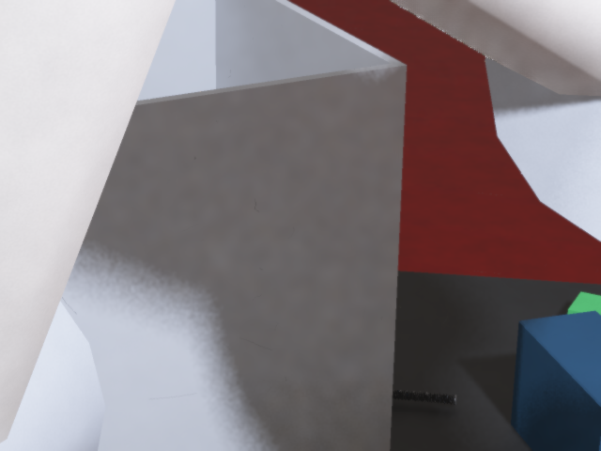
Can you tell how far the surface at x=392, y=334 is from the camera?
751 millimetres
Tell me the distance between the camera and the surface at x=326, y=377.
741 millimetres
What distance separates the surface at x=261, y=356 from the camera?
719 millimetres
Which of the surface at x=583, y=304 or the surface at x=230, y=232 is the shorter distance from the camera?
the surface at x=230, y=232
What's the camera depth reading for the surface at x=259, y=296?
706 millimetres
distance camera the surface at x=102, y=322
673 millimetres
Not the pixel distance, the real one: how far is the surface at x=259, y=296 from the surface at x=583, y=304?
299 millimetres
